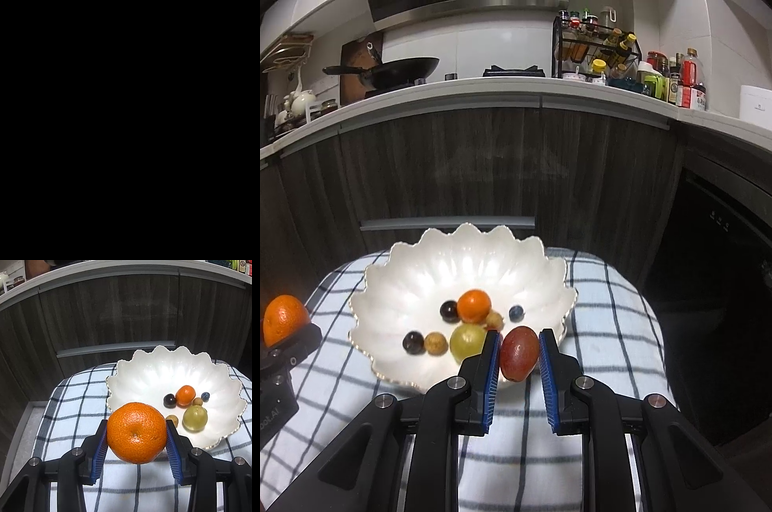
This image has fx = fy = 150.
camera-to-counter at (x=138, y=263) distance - 40.1 cm
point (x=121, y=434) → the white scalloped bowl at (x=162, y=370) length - 30.6 cm
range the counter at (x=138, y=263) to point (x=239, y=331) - 59.1 cm
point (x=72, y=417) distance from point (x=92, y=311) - 44.5 cm
